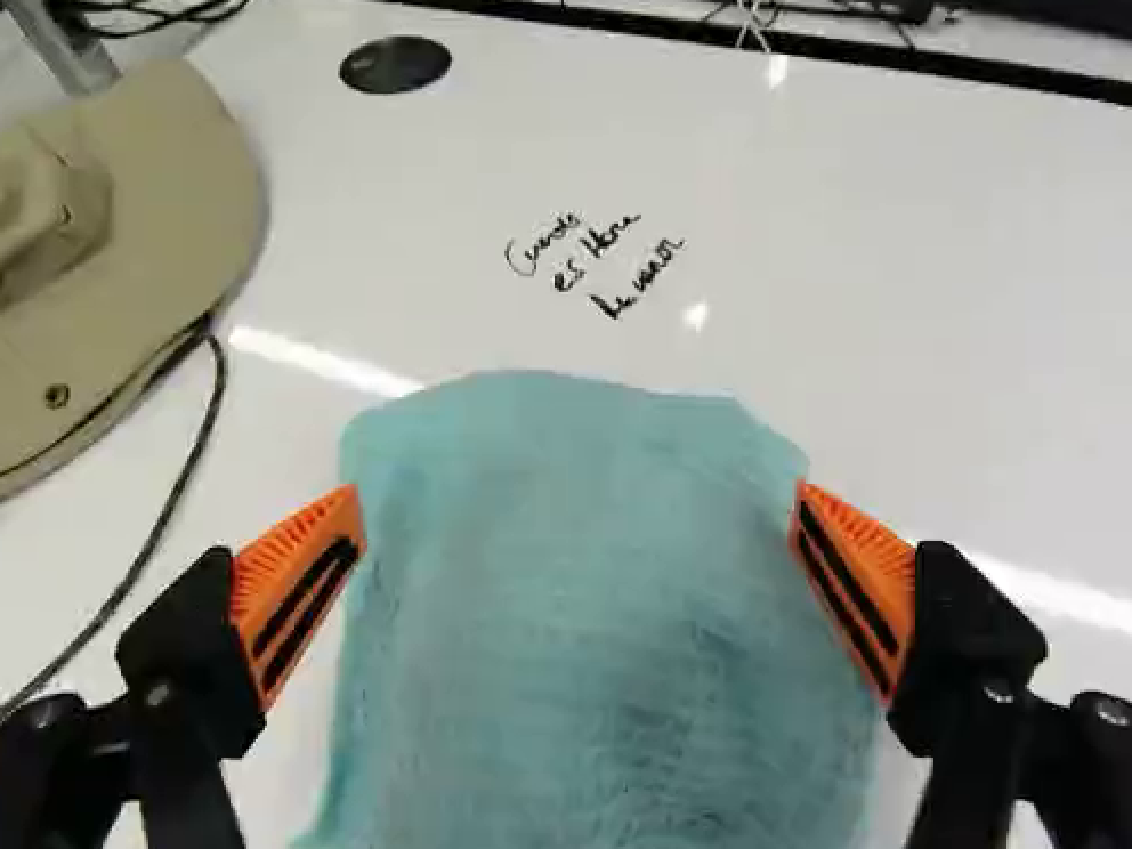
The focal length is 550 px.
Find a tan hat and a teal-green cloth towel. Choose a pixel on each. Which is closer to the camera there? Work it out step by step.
Tan hat: pixel (19, 275), depth ≈ 25.8 cm
Teal-green cloth towel: pixel (603, 699), depth ≈ 13.8 cm
Depths: 13.8 < 25.8
Closer to the camera: teal-green cloth towel
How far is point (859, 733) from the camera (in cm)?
14.1
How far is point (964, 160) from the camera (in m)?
0.35
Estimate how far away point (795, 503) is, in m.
0.18
